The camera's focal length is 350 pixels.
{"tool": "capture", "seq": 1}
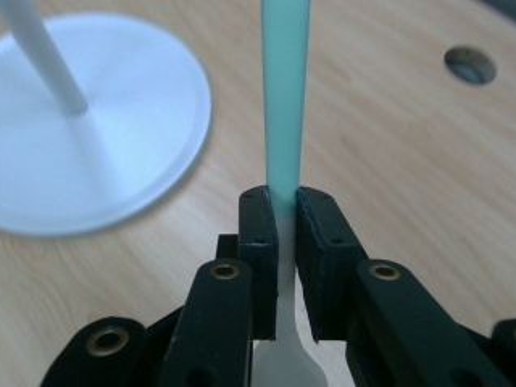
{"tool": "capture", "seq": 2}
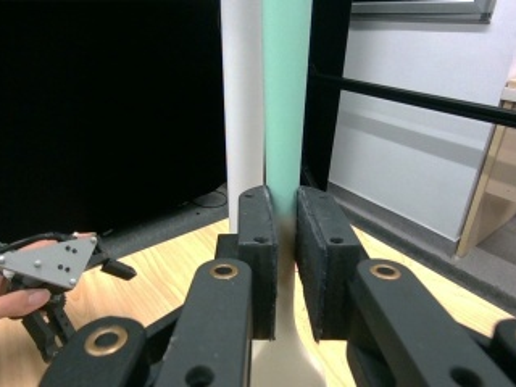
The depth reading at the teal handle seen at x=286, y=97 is 8.4 cm.
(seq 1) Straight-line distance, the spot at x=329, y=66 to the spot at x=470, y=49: 14.6 cm.
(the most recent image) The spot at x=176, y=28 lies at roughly 130.8 cm from the camera.
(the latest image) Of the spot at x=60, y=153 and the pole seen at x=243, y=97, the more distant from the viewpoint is the spot at x=60, y=153.
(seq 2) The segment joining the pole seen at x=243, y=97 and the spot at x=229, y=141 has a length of 2.3 cm.
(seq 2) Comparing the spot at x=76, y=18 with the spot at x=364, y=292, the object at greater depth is the spot at x=76, y=18.
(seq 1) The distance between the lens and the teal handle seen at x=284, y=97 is 8.3 cm.
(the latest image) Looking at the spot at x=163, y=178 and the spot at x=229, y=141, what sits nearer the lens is the spot at x=229, y=141.
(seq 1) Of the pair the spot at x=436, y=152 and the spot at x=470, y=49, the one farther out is the spot at x=470, y=49.
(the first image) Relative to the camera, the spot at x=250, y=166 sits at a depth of 26.9 cm.
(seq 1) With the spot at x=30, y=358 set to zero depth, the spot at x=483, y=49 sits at 14.3 cm.
